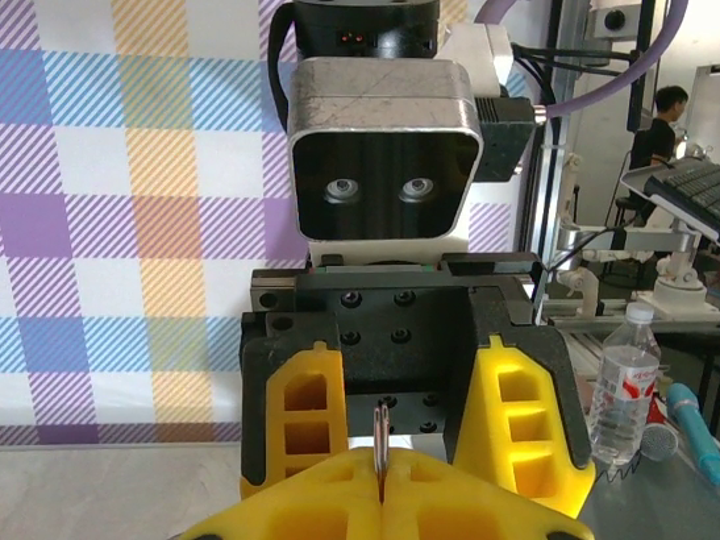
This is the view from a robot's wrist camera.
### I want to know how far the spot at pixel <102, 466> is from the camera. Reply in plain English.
It's roughly 26.8 in from the lens.

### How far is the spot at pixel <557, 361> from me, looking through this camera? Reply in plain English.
Roughly 5.6 in.

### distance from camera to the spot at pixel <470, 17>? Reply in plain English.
It's roughly 26.5 in from the lens.

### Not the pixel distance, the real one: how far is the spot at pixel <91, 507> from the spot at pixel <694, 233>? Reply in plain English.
It comes to 34.9 in.

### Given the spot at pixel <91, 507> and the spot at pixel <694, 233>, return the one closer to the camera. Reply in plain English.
The spot at pixel <91, 507>, by the look of it.

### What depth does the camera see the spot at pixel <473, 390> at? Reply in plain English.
That's 5.7 in.

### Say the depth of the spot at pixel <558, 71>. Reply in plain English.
Close to 26.0 in.

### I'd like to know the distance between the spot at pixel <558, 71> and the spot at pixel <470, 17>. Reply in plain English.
Straight line: 5.3 in.

